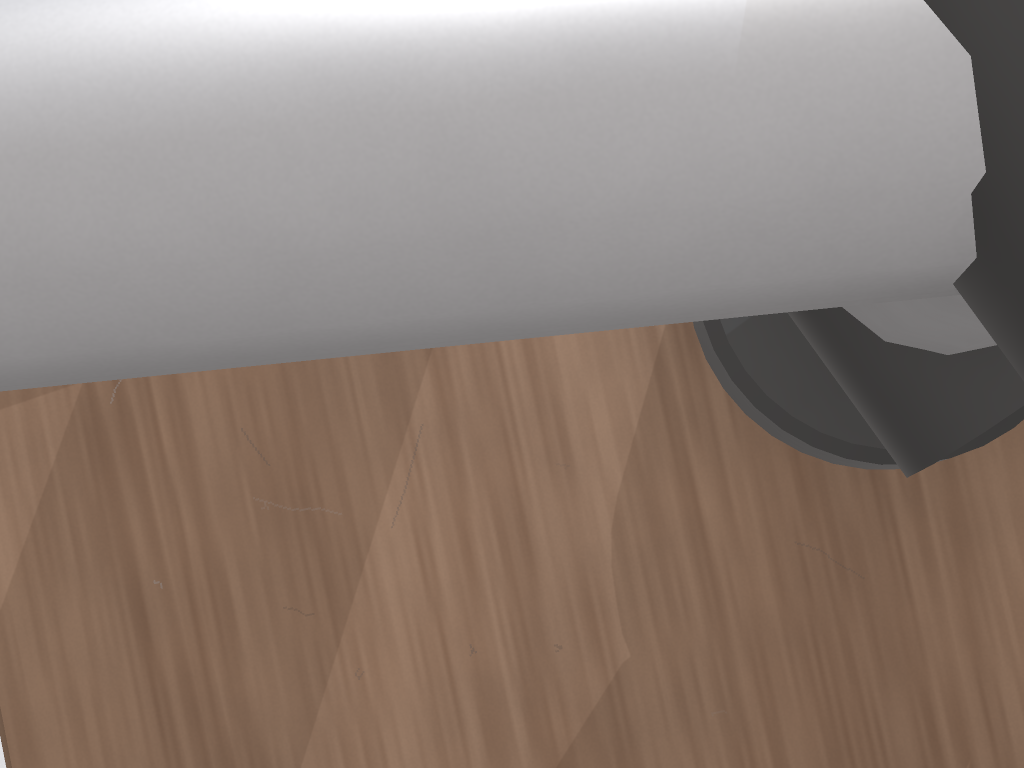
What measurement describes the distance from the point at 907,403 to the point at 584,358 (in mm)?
139

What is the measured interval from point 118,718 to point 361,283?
0.410 meters

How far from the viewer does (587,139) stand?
29.6 centimetres

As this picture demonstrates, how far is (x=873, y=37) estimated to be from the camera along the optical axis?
29.0cm

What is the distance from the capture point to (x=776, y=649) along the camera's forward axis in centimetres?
69.6

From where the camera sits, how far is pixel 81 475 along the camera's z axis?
700 mm

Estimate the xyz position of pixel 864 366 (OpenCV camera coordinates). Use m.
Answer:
(0.083, -0.004, 0.588)

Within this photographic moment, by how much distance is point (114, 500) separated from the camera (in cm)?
69.9

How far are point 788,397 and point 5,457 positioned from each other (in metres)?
0.218

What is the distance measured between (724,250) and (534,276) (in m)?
0.023

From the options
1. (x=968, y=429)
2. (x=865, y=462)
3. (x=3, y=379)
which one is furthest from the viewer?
(x=865, y=462)

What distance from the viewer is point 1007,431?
670 mm

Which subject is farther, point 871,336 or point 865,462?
point 865,462

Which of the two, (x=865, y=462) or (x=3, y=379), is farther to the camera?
(x=865, y=462)

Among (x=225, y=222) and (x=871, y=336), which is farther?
(x=871, y=336)

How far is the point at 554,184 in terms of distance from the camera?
0.299 m

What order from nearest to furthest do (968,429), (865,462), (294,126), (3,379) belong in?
(294,126) → (3,379) → (968,429) → (865,462)

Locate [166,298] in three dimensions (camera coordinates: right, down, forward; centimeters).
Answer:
(-4.3, -1.1, 31.1)

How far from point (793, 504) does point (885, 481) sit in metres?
0.027

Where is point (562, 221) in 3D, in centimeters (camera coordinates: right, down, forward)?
(0.6, -1.9, 30.1)

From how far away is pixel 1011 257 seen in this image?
29.7 cm

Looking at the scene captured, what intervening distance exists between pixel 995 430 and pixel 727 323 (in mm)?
77

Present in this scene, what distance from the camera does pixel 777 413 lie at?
668 millimetres
